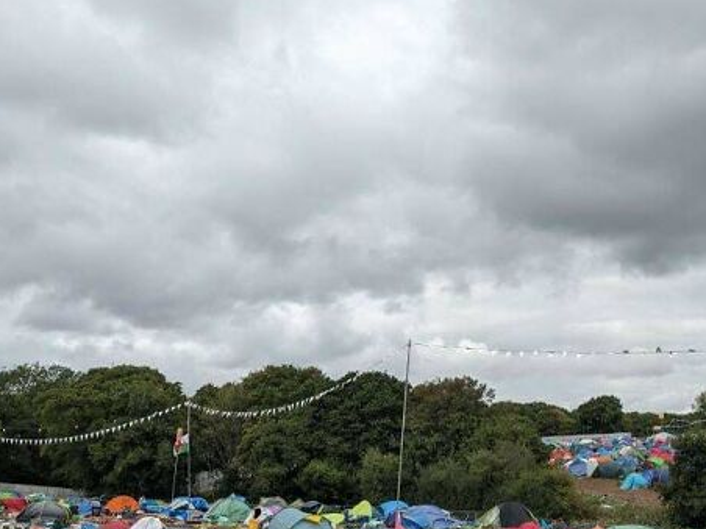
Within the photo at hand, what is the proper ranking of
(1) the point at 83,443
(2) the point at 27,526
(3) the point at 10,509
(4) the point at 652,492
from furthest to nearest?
1. (1) the point at 83,443
2. (4) the point at 652,492
3. (3) the point at 10,509
4. (2) the point at 27,526

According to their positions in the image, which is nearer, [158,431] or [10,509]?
[10,509]

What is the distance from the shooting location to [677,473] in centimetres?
3010

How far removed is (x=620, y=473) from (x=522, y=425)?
15.9 metres

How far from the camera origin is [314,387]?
5686 centimetres

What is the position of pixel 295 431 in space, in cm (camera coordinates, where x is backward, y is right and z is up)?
(-4879, -298, -876)

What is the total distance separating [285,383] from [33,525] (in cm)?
2638

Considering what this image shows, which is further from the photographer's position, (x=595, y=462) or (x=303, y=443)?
(x=595, y=462)

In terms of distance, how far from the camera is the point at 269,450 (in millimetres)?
48212

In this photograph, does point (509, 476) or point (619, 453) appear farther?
point (619, 453)

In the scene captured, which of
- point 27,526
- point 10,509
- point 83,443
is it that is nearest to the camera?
point 27,526

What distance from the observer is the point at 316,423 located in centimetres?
4886

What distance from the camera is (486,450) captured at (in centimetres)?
3903

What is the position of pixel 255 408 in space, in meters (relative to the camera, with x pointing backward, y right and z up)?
(-56.86, -5.92, -8.76)

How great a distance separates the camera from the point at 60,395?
6137 centimetres

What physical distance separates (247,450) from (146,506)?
8672 millimetres

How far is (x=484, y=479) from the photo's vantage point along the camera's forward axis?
3747 centimetres

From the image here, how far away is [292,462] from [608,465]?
70.1ft

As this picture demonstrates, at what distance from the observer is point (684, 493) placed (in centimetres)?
2987

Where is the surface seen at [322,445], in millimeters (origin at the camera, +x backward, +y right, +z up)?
(-47739, -1558, -9310)

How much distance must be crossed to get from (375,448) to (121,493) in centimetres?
1761

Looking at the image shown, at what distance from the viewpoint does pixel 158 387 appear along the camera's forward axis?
206ft

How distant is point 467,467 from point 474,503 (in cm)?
184
